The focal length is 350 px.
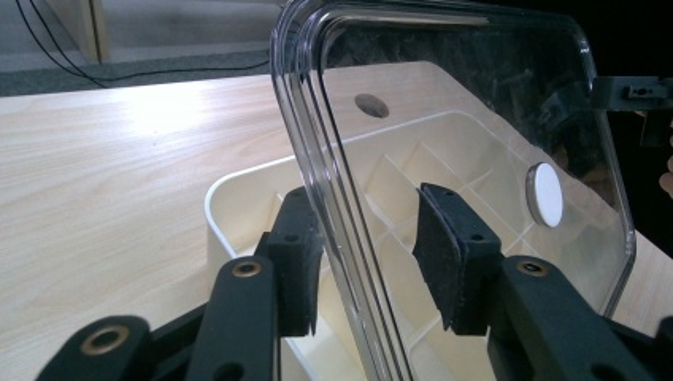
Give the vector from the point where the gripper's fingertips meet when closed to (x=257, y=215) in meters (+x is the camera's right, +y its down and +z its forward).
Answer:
(-0.064, 0.009, 0.124)

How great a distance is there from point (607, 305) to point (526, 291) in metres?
0.264

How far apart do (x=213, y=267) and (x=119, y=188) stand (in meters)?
0.111

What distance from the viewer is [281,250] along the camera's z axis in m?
0.074

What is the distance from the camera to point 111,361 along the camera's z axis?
4.9 cm

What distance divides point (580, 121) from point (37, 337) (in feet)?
1.232

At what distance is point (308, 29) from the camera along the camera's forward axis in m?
0.091

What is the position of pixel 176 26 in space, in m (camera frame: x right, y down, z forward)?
(-0.724, -0.746, 1.550)

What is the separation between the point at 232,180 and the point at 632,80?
291mm

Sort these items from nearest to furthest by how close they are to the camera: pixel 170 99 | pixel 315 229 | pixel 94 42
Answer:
pixel 315 229
pixel 170 99
pixel 94 42

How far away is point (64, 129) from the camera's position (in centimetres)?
27.0

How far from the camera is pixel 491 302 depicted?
0.074m

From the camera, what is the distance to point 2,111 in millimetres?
262

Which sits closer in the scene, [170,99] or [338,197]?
[338,197]

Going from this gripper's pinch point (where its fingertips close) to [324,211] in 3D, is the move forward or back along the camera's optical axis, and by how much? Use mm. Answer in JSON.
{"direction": "back", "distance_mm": 26}

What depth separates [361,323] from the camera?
8.9 cm

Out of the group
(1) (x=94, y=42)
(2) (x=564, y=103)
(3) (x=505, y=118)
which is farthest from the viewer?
(1) (x=94, y=42)

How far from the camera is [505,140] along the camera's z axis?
0.706ft

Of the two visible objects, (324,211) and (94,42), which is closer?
(324,211)

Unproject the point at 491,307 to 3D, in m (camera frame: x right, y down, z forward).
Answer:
(0.033, 0.025, 0.074)

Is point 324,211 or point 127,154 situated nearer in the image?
point 324,211

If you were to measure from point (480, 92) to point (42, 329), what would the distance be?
27.3cm

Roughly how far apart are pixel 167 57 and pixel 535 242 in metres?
1.613

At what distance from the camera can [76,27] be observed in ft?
3.910

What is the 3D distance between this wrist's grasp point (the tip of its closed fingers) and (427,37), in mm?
99

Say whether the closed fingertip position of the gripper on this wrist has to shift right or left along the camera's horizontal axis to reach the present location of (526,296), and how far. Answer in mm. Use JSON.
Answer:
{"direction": "right", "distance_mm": 24}

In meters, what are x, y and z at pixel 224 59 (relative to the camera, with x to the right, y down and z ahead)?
(-0.529, -0.620, 1.619)
